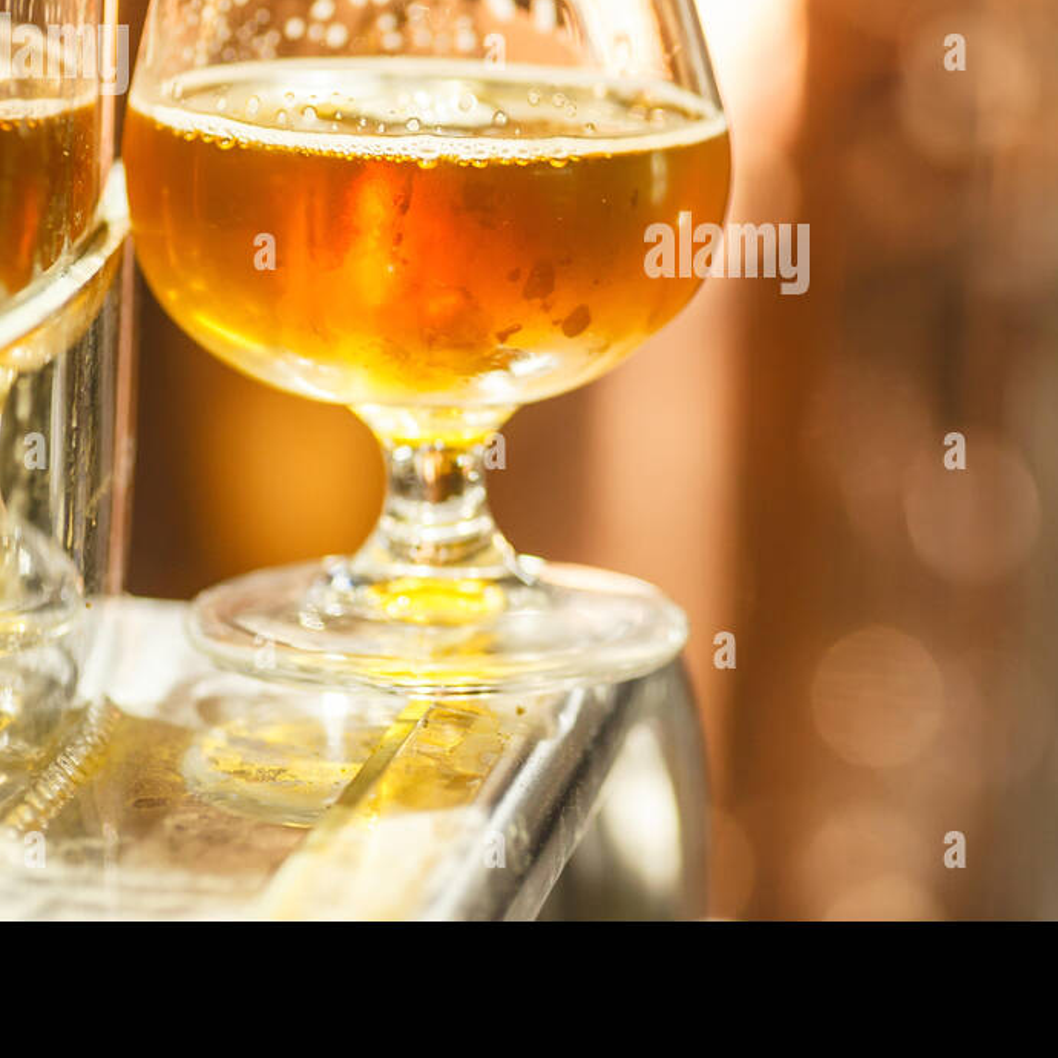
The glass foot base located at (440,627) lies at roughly 44.1 centimeters from the camera.
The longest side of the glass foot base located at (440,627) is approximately 6.6 centimeters.
